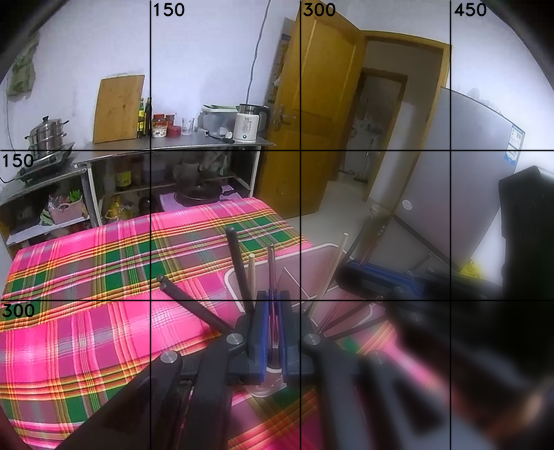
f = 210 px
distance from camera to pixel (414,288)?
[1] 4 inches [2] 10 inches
[1] 4 inches
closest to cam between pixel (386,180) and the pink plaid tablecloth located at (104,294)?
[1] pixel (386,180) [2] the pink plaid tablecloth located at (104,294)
[2] the pink plaid tablecloth located at (104,294)
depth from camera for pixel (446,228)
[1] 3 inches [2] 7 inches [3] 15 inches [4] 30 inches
[4] 30 inches
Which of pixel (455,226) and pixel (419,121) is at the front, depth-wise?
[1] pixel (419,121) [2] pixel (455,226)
[2] pixel (455,226)
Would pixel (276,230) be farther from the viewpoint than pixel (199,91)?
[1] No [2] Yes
[1] No
